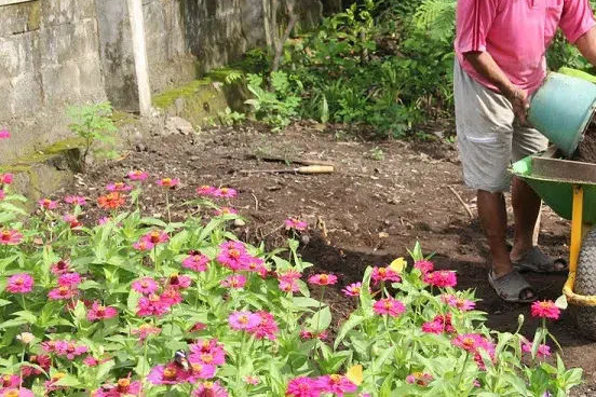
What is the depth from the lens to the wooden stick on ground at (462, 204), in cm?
660.5
